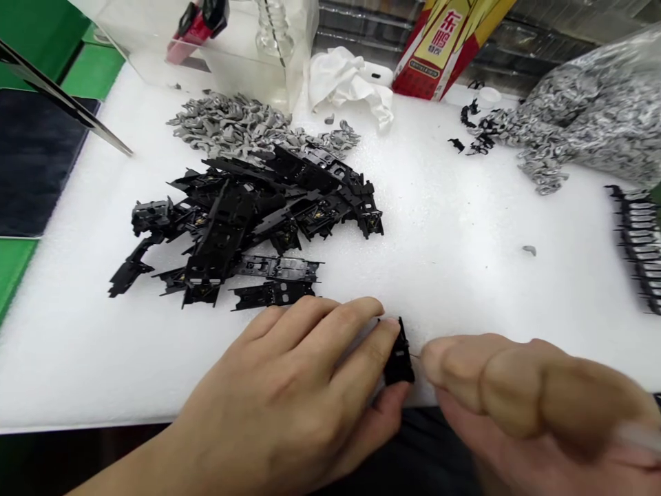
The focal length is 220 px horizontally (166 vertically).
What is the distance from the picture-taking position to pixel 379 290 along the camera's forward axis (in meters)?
0.18

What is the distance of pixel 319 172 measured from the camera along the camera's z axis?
0.529 feet

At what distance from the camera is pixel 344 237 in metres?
0.19

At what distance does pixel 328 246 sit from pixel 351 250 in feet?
0.07

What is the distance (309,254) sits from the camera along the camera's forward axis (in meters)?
0.18

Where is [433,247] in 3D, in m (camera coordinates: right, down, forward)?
(0.094, -0.001, 0.194)

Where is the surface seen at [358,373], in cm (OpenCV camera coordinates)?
(1.5, 8.7, 11.3)

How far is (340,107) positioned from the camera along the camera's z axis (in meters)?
0.22

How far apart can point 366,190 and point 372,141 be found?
0.09m

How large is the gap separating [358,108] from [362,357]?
0.944ft

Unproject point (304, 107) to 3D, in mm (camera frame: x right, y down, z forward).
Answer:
(-24, -181, 216)

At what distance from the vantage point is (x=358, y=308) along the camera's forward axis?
126 millimetres

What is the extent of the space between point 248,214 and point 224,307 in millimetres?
91

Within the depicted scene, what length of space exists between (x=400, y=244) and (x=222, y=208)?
0.14 meters

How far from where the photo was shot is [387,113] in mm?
208

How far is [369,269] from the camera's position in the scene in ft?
0.59

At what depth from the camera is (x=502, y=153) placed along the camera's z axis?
9.24 inches

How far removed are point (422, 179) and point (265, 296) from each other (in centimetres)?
20.0
